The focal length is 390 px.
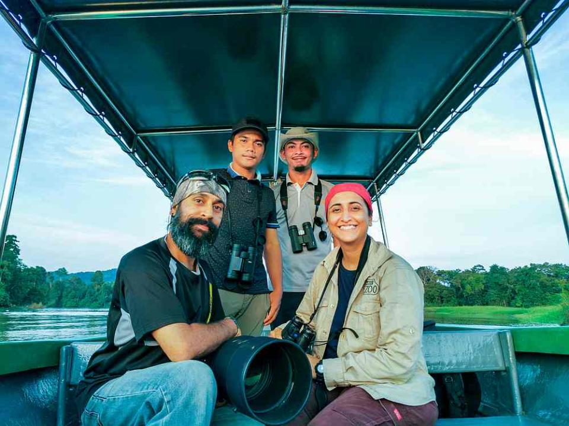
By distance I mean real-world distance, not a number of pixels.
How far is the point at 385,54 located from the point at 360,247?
241 cm

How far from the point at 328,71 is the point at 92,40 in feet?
7.10

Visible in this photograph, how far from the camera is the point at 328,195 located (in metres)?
2.11

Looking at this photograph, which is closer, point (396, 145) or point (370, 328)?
point (370, 328)

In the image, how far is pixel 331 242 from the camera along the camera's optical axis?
314 cm

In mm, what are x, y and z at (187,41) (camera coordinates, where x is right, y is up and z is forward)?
(-857, 1523, 3490)

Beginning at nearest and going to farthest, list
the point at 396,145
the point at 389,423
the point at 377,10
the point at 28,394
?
the point at 389,423, the point at 28,394, the point at 377,10, the point at 396,145

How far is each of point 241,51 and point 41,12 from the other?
62.0 inches

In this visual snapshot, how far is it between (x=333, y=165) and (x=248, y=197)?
3.68 m

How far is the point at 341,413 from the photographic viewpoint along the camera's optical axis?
156cm

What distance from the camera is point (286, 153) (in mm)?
3223

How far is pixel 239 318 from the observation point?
103 inches

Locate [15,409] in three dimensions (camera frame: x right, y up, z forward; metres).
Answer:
(-1.28, -0.94, 1.88)

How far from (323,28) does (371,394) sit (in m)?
2.89

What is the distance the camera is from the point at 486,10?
3080mm

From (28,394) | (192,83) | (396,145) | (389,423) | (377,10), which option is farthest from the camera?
(396,145)

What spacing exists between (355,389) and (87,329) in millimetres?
6362

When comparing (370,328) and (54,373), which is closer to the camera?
(370,328)

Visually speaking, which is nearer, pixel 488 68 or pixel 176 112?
pixel 488 68

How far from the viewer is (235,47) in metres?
3.59

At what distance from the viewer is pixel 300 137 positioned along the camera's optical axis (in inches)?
123

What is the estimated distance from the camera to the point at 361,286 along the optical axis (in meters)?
1.87

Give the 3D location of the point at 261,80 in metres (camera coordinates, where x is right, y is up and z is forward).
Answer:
(-0.24, 1.38, 4.12)
